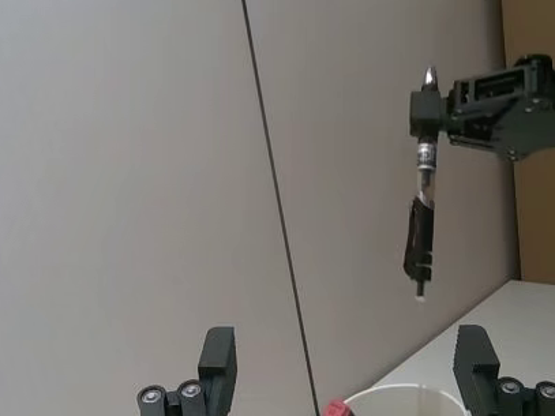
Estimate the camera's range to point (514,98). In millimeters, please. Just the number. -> 274
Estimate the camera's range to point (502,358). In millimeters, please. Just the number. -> 579
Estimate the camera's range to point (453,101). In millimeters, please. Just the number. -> 300
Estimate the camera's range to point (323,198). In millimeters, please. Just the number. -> 529
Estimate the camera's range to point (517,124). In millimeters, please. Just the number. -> 297
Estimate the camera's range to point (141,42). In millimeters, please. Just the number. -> 399
